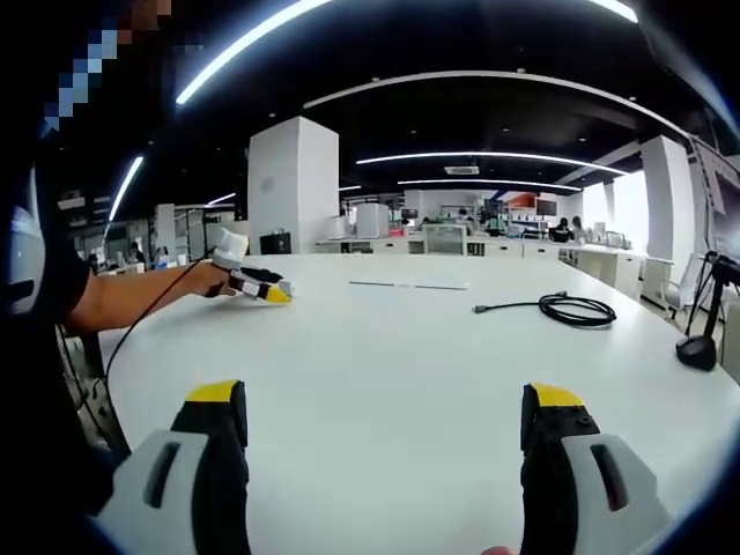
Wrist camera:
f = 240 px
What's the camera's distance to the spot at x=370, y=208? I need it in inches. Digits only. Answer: 104.3
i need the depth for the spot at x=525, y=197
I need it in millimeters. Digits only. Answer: 5492
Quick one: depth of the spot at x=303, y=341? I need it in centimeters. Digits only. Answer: 30.1
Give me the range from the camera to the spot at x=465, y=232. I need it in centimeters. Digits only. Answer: 219.1
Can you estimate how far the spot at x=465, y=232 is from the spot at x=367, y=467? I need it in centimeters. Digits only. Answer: 229.0
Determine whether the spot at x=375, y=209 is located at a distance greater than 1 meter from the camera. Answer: yes
